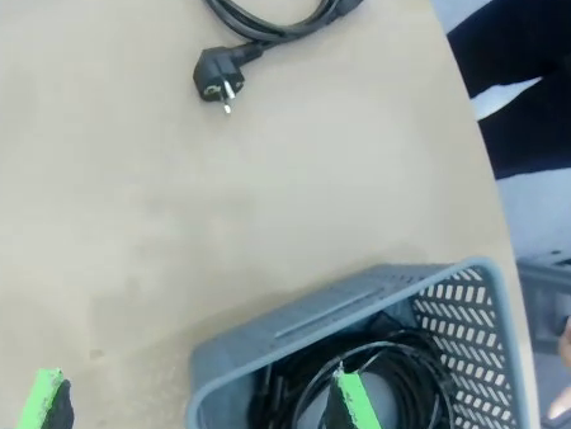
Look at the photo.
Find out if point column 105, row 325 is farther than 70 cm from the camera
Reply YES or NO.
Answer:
NO
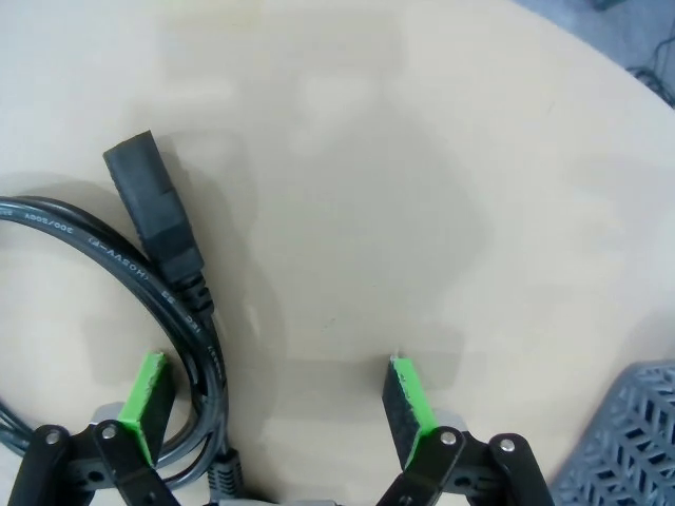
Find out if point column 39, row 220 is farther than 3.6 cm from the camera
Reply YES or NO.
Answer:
YES
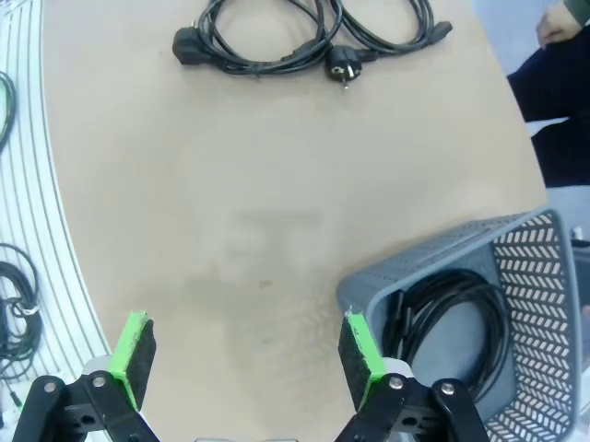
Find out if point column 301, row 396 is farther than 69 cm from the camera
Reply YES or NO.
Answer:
NO
